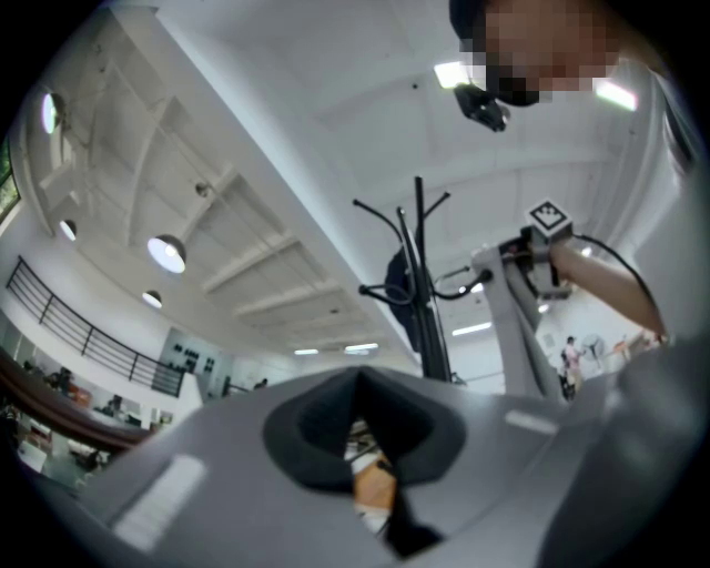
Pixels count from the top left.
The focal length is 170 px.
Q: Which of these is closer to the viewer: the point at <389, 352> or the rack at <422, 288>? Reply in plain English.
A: The rack at <422, 288>, I think.
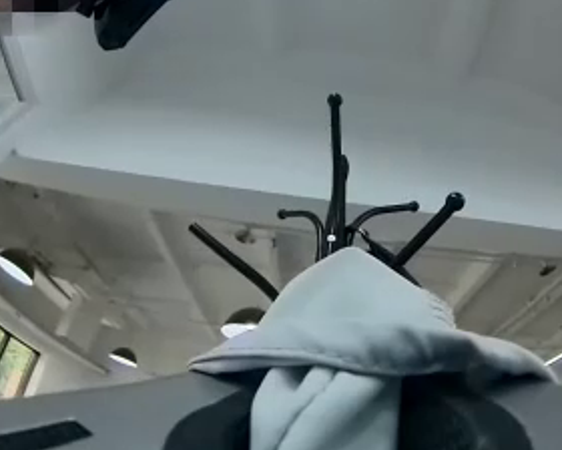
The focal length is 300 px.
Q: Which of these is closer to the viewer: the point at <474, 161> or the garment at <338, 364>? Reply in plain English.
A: The garment at <338, 364>, I think.
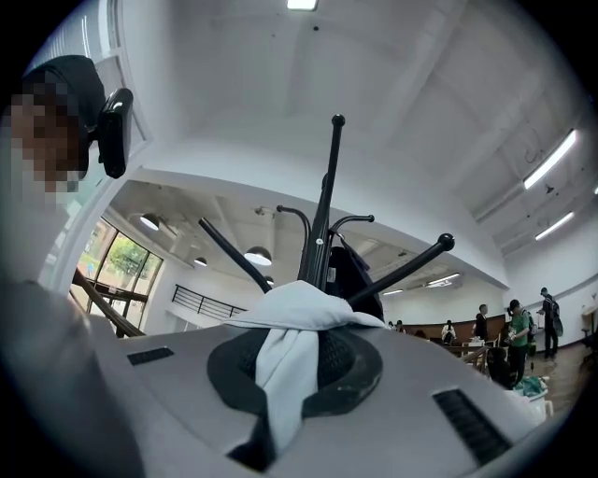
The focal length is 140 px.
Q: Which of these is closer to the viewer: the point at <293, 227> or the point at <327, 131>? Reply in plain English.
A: The point at <327, 131>, I think.
